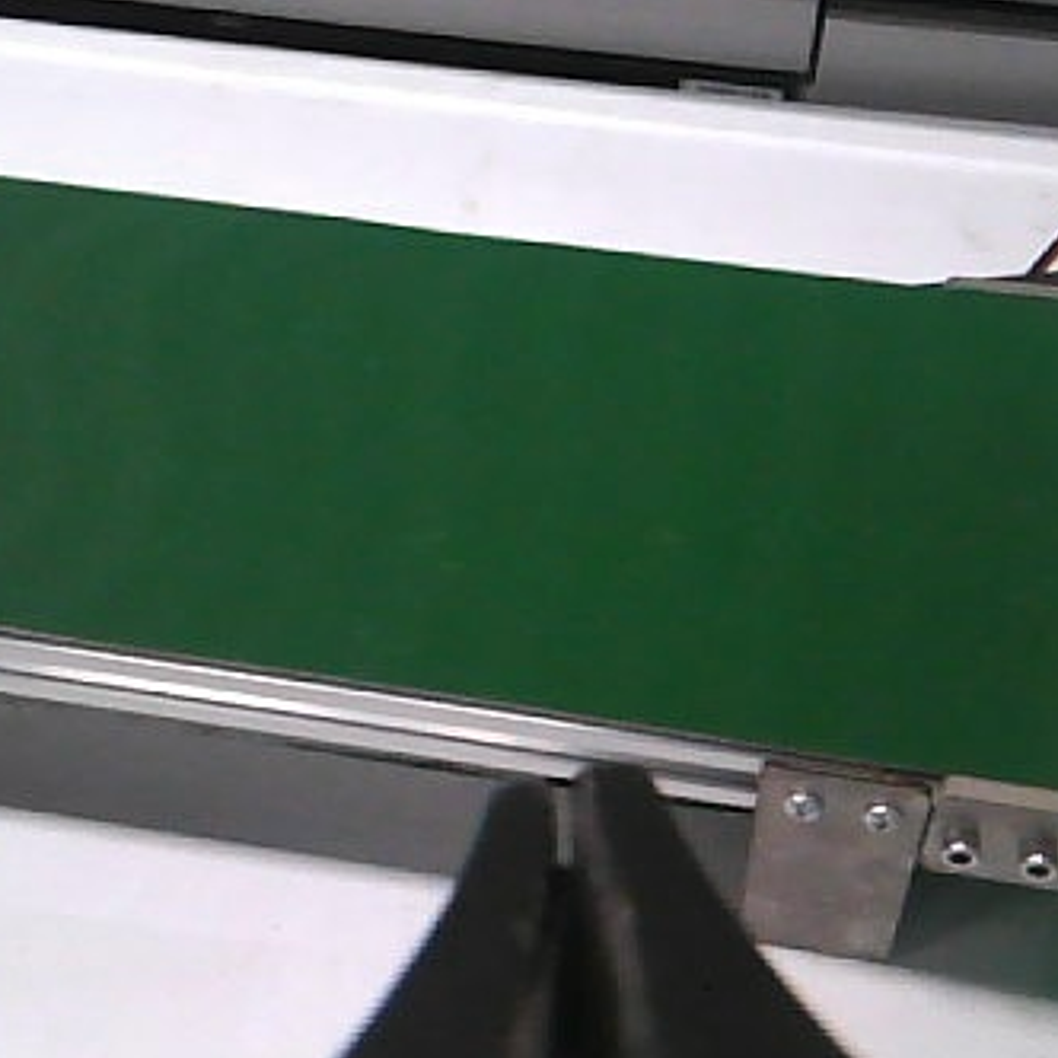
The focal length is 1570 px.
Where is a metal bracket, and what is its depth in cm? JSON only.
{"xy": [833, 833], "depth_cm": 31.8}
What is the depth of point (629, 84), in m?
0.596
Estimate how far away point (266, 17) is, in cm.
59.9
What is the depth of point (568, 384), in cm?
37.9
